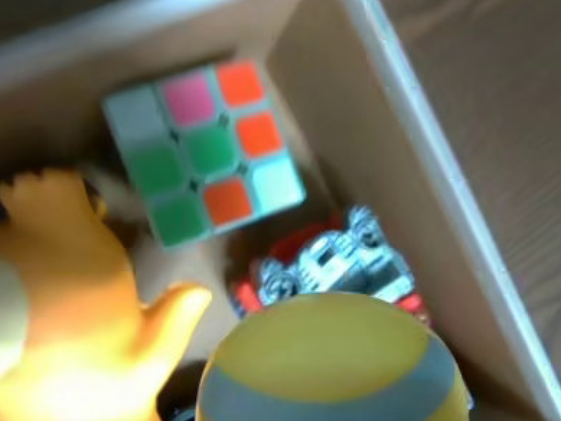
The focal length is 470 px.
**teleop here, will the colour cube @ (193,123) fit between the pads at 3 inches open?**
yes

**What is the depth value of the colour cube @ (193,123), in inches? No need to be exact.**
The colour cube @ (193,123) sits about 7 inches away.

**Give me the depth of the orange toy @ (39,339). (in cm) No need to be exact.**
Somewhere near 14 centimetres.

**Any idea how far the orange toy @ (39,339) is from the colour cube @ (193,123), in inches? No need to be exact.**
~3 inches

